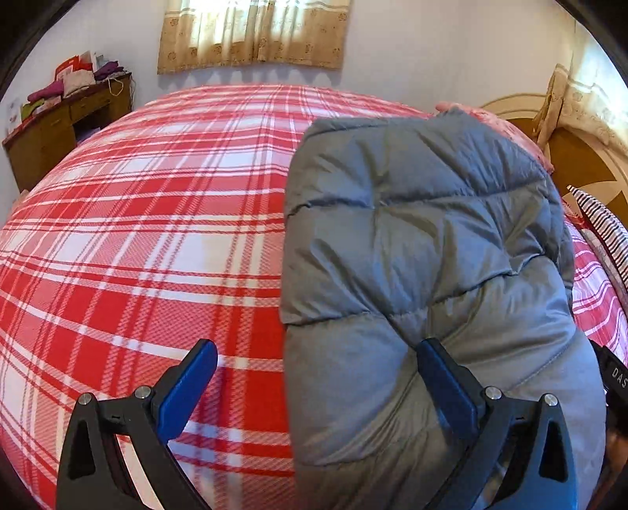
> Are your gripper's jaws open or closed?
The jaws are open.
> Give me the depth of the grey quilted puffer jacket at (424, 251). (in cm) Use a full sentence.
From where the picture was taken, the grey quilted puffer jacket at (424, 251) is about 10.2 cm away.
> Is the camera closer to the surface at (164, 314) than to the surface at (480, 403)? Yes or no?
No
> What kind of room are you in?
I'm in a bedroom.
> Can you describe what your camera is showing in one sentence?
A grey quilted, padded item lies on a bed with a red and white plaid cover, with gripper jaws with blue pads in front and a wooden desk and curtained windows behind.
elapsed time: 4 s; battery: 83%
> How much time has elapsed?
4 seconds
